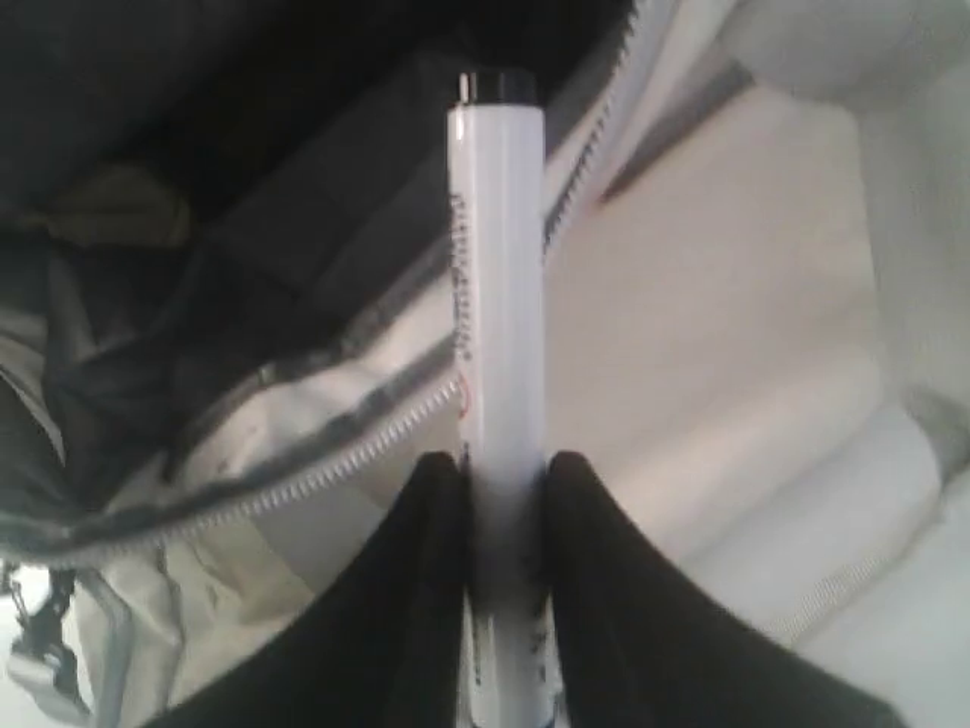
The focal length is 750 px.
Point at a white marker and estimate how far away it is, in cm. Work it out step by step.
Position in the image: (496, 135)
Opposite edges: (463, 400), (545, 399)
Size in the image = sqrt((545 - 463)^2 + (400 - 399)^2) = 82 px
Real size ≈ 1.1 cm
Depth = focal length * real size / size in the image = 750 * 1.1 / 82 = 10.1 cm
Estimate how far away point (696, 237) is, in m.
0.245
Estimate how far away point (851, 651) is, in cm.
22.3
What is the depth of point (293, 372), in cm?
25.5
